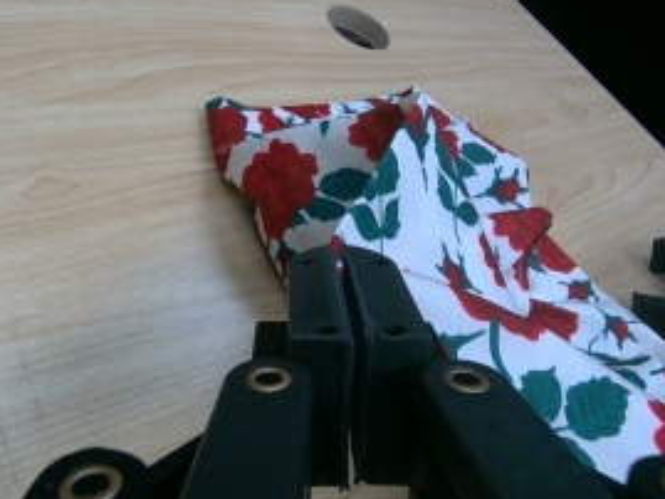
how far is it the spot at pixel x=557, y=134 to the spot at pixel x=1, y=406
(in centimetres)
~40.3 cm
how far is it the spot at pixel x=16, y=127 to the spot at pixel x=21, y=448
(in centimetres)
~13.7 cm
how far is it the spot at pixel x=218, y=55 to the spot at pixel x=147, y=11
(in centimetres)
~4.9 cm
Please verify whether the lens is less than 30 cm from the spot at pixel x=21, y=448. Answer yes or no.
yes
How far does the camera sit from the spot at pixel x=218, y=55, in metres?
~0.305 m
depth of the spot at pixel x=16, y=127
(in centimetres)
~21.8 cm
